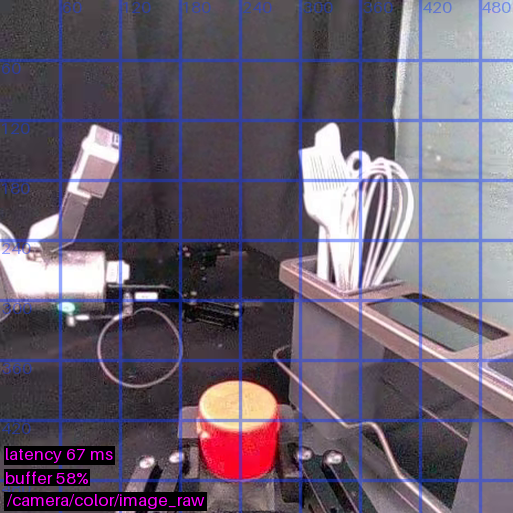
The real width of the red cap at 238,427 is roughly 2.4 cm.
